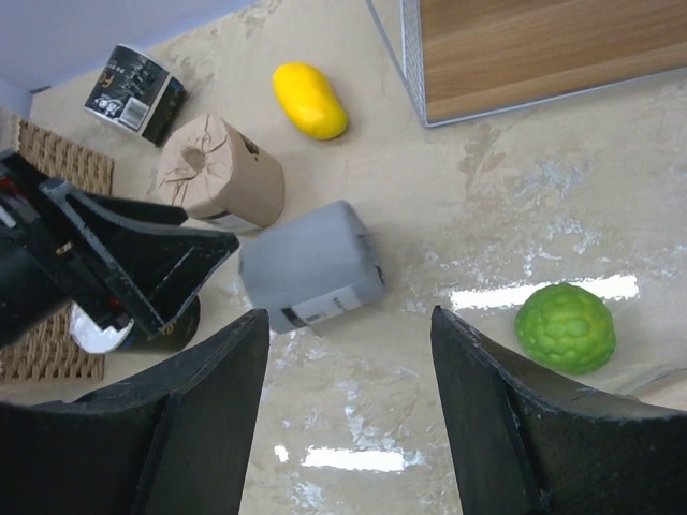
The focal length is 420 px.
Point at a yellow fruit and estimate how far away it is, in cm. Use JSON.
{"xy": [304, 91], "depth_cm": 48.5}
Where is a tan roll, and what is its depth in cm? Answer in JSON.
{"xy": [216, 174], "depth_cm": 43.0}
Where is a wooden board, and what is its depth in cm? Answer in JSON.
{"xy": [497, 54], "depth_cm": 44.6}
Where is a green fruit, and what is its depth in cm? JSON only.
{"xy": [564, 322], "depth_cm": 31.9}
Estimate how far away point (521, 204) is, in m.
0.417
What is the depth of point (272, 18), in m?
0.605
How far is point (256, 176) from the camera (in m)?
0.467
